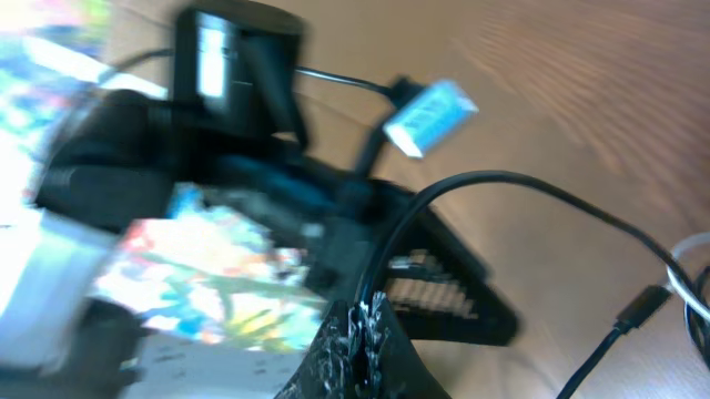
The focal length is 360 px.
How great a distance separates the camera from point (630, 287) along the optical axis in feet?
1.076

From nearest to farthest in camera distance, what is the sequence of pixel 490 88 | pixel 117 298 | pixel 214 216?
pixel 490 88
pixel 214 216
pixel 117 298

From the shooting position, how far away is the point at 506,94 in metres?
0.554

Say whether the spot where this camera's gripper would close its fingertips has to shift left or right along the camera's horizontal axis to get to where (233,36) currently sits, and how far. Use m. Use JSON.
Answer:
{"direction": "left", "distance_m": 0.055}

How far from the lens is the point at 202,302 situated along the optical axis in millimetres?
1191

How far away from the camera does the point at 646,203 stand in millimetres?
339

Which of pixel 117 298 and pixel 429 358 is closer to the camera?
pixel 429 358

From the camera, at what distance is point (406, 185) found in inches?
28.03

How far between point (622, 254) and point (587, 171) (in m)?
0.102

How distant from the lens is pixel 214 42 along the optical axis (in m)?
0.174

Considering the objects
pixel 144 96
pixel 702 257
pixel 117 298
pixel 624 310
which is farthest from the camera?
pixel 117 298

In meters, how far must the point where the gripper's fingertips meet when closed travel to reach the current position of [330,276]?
0.084

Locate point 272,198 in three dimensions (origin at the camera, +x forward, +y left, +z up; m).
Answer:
(0.209, 0.046, -0.001)

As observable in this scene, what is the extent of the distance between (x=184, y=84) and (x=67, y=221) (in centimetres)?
10.4

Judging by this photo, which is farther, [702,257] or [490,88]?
[490,88]

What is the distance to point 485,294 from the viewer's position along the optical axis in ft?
0.529

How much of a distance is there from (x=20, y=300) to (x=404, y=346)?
0.949ft

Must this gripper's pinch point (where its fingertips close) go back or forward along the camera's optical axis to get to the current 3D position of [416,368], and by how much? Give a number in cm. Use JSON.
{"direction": "back", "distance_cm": 3.3}

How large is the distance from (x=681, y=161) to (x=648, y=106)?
0.073 meters

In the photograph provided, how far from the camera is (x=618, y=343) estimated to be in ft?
1.054

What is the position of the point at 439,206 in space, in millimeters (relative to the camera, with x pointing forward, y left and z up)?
(603, -147, -15)

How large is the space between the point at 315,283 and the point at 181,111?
0.384ft

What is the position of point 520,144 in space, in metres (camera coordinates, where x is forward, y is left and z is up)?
(0.497, -0.234, 0.074)

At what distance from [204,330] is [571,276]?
1242 millimetres

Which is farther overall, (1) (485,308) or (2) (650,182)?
(2) (650,182)

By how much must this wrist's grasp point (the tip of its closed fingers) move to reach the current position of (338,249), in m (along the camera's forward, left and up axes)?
(0.082, 0.006, 0.009)

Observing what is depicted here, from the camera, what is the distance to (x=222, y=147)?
0.214 meters
